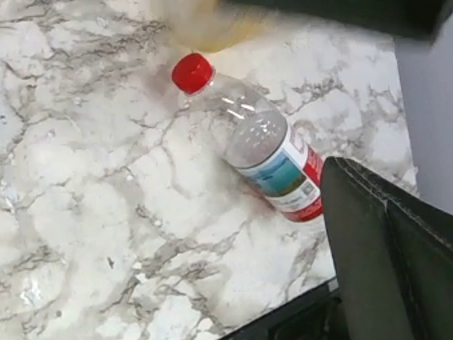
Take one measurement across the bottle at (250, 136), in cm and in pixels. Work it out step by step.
True size ≈ 6.5 cm
Endpoints: (226, 163), (276, 109)
Size in pixels = √((276 - 226)² + (163 - 109)²) = 74 px
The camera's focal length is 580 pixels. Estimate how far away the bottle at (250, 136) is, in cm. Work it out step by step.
Distance from the camera = focal length · true size / size in pixels = 580 · 6.5 / 74 = 50.9 cm
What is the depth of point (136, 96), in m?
0.47
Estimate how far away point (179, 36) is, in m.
0.51
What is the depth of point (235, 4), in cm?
20.8
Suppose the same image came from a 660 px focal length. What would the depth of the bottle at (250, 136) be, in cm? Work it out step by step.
Distance from the camera = focal length · true size / size in pixels = 660 · 6.5 / 74 = 58.0 cm
